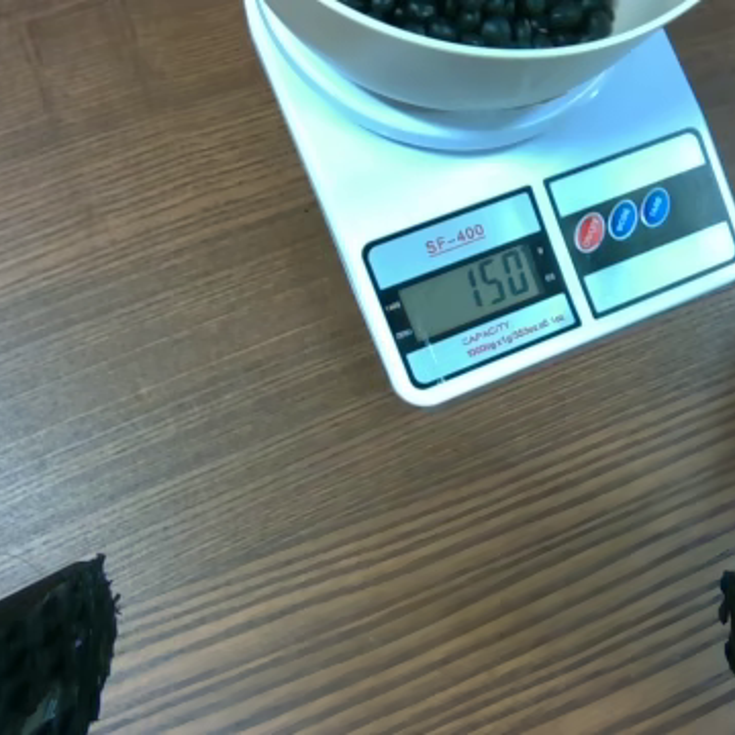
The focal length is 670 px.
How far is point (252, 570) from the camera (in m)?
0.24
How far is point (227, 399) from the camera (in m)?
0.24
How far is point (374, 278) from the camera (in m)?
0.23
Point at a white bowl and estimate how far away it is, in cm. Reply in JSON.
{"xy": [437, 74], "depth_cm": 17.3}
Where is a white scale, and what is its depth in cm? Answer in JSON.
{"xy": [537, 223], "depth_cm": 24.4}
